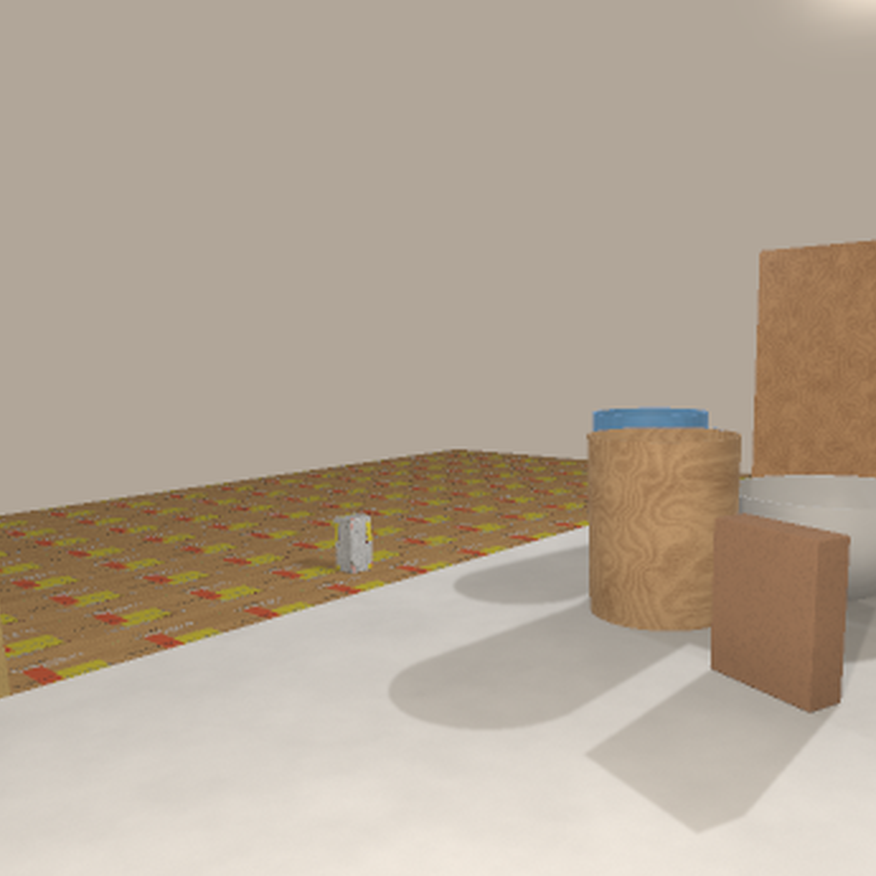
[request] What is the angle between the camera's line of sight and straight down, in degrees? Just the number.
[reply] 84
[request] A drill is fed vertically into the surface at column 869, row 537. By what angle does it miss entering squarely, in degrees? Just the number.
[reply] 80
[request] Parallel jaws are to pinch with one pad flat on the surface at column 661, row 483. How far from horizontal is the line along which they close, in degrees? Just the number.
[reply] 1
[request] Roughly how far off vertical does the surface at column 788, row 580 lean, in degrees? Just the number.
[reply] 0
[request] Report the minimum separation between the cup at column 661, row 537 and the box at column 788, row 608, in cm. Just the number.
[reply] 5.4
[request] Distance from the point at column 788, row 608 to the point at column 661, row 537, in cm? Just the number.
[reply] 11.5
